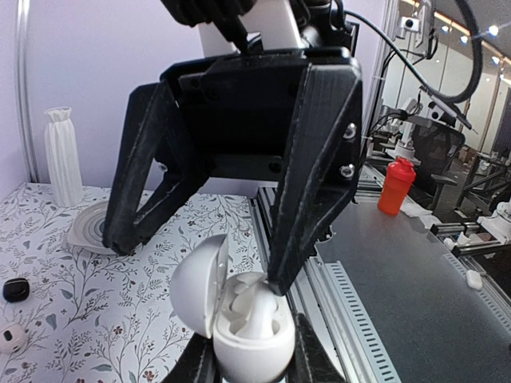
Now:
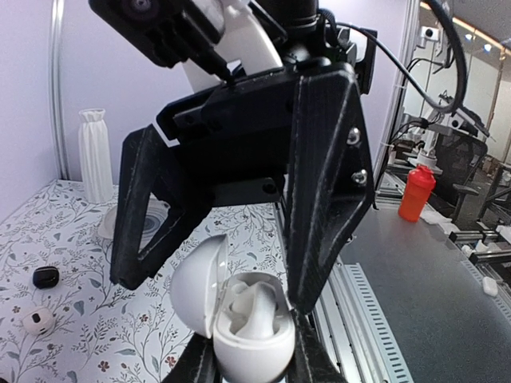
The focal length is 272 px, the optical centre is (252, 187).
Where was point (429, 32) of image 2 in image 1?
[409, 22]
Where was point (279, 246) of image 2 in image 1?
[255, 247]
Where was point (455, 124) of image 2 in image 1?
[435, 116]
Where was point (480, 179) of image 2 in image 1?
[456, 168]
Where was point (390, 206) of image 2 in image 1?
[369, 199]
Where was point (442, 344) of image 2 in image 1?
[429, 342]
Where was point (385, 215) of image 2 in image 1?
[364, 208]
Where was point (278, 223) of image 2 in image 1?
[254, 220]
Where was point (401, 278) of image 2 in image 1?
[383, 275]
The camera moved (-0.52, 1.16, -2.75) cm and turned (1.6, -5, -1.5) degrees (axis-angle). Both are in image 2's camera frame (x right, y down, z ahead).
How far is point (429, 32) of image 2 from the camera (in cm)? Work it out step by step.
In image 1: (409, 22)
Lens distortion: too large to triangulate
Depth ≈ 58.2 cm
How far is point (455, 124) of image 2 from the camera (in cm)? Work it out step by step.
In image 1: (435, 116)
Lens distortion: too large to triangulate
Depth ≈ 68.0 cm
